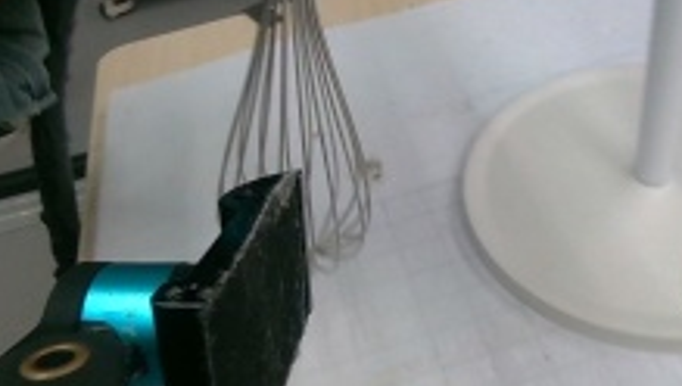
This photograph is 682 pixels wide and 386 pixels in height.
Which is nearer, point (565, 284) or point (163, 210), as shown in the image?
point (565, 284)

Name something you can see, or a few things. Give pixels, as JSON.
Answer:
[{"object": "whisk wires", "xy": [306, 116]}]

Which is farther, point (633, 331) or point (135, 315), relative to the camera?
point (633, 331)

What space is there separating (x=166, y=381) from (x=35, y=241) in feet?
4.87

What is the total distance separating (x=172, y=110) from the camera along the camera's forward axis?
514 mm

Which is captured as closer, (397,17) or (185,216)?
(185,216)

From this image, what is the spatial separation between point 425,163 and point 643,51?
0.18m

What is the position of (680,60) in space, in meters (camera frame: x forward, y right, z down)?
(0.293, 0.156, -0.061)

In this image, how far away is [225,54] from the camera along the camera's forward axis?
1.853 ft

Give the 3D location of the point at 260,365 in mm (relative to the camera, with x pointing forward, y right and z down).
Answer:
(80, -9, 20)

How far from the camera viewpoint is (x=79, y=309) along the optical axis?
77mm

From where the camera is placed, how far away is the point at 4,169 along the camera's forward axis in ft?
5.37

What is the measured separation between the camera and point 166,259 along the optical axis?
40.4 centimetres

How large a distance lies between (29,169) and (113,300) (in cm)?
163.4

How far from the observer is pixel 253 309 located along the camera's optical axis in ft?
0.26

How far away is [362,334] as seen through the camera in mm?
334

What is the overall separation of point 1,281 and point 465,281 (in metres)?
1.25

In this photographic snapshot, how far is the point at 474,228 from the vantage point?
35.3cm
